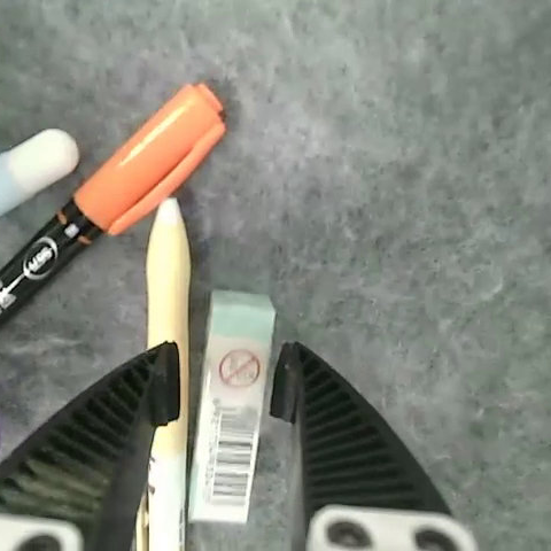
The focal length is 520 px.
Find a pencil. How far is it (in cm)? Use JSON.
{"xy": [168, 276], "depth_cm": 12.7}
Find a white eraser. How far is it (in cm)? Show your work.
Position in the image: (235, 442)
Edges: (218, 521), (244, 293)
Apparent size = √((244 − 218)² + (521 − 293)²) = 229 px
True size ≈ 6.0 cm
Distance from the camera = focal length × true size ÷ apparent size = 520 × 6.0 ÷ 229 = 13.6 cm
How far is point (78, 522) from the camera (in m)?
0.077
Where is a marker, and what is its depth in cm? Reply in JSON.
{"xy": [140, 162], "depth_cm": 12.0}
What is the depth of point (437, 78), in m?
0.127
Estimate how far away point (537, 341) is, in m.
0.140
